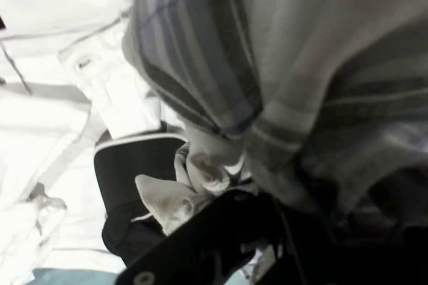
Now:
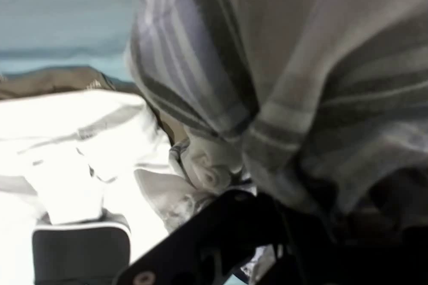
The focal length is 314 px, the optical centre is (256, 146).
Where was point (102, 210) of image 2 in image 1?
[160, 119]
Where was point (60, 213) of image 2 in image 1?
[118, 123]
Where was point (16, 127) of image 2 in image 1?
[52, 15]
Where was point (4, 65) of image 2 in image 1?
out of view
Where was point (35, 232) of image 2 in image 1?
[95, 150]
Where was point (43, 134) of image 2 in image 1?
[83, 23]
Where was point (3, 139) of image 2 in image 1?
[41, 35]
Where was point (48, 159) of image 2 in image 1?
[93, 57]
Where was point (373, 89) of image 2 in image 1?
moved
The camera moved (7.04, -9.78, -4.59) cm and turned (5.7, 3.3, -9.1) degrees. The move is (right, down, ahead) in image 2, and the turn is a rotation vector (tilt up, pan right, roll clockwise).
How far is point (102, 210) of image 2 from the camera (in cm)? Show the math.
In image 1: (160, 119)
Lens distortion: small
Corrected for the turn = (160, 119) rotated by (-5.7, -3.3, 9.1) degrees = (144, 133)
Shift in y = 133 - 210 = -77 px
Pixels from centre = 133 - 146 = -13 px
Depth = (focal length * move down - pixels from centre * move ahead) / shift = (314 * (-9.78) - (-13) * (-4.59)) / (-77) = (-3070.92 - 59.67) / (-77) = -3130.59 / (-77) = 40.7 cm
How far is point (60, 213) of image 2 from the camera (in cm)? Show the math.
In image 1: (118, 123)
Lens distortion: small
Corrected for the turn = (118, 123) rotated by (-5.7, -3.3, 9.1) degrees = (100, 131)
Shift in y = 131 - 213 = -82 px
Pixels from centre = 131 - 146 = -15 px
Depth = (focal length * move down - pixels from centre * move ahead) / shift = (314 * (-9.78) - (-15) * (-4.59)) / (-82) = (-3070.92 - 68.85) / (-82) = -3139.77 / (-82) = 38.3 cm
